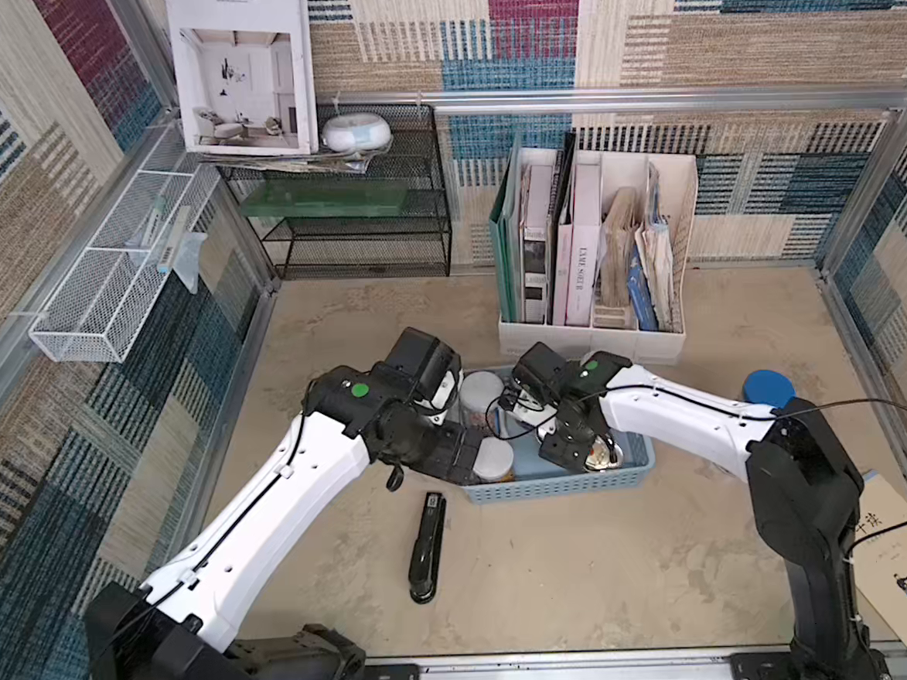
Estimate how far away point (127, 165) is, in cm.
83.1
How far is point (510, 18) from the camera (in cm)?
87.1
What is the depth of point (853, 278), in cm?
119.5
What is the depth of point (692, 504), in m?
0.910
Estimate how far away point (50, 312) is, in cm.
65.7
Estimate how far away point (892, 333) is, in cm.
106.7
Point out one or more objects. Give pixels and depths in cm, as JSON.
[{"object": "green folder", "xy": [505, 220], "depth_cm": 86.7}, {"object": "green tray on shelf", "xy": [349, 198], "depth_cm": 104.1}, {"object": "Inedia white magazine", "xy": [239, 5], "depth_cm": 77.4}, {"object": "white round device", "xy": [351, 132], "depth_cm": 87.6}, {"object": "black stapler", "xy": [425, 562], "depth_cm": 81.9}, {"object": "pink book", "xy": [577, 261], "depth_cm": 97.7}]
